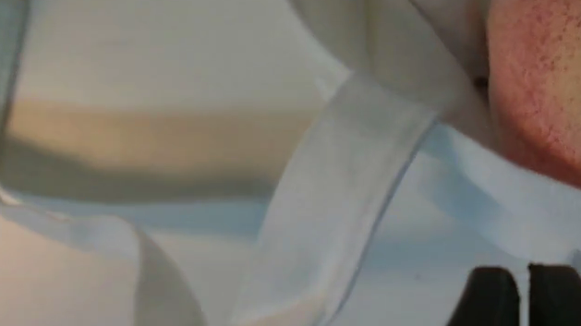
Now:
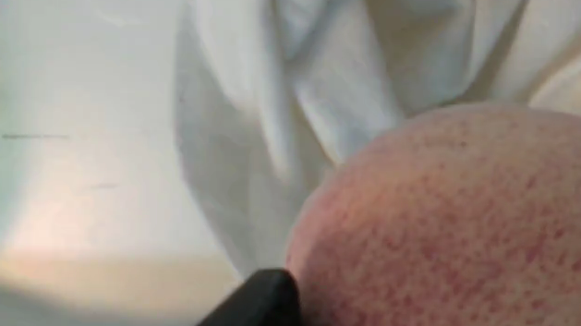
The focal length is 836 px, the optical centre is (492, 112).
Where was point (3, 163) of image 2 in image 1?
[39, 18]
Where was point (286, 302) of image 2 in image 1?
on the gripper
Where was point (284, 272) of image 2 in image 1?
on the gripper
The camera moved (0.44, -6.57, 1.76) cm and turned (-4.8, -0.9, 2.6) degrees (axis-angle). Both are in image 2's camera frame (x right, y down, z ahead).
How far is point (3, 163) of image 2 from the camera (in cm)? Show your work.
Match in image 1: (39, 18)
Lens distortion: small
With the camera's turn undone = (39, 18) rotated by (4.8, 0.9, -2.6) degrees = (45, -32)
Parallax in y = -32 − 163 = -195 px
Pixels from centre = -32 − 112 = -144 px
Depth = (focal length × move down − pixels from centre × move ahead) ÷ parallax = (836 × (-6.57) − (-144) × 1.76) ÷ (-195) = (-5492.52 − (-253.44)) ÷ (-195) = -5239.08 ÷ (-195) = 26.9 cm
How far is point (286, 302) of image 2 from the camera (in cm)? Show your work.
Match in image 1: it moves with the camera, so can't triangulate
Depth ≈ 10.8 cm
